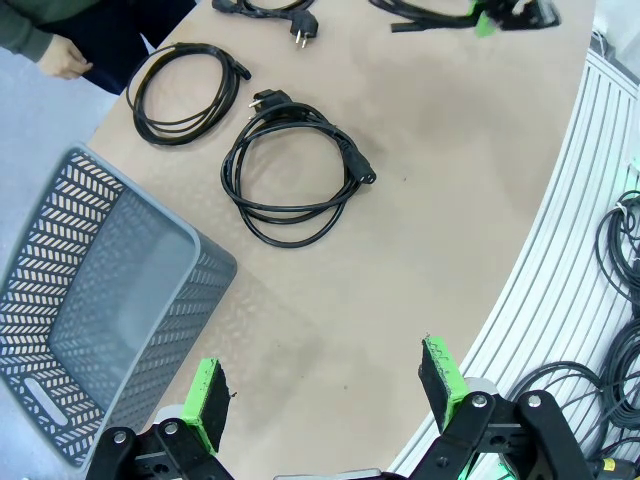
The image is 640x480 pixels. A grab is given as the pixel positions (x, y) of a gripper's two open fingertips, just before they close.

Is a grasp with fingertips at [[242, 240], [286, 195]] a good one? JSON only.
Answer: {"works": false, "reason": "blocked"}

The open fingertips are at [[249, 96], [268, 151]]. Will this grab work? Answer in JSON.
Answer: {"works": true}

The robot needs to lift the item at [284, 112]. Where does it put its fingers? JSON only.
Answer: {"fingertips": [[298, 151], [336, 110]]}

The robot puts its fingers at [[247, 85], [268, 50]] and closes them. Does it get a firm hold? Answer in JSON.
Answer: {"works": false, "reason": "slips"}

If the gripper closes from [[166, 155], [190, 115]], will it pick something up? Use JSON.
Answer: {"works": true}

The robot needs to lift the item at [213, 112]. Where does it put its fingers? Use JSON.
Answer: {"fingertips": [[130, 130], [152, 111]]}

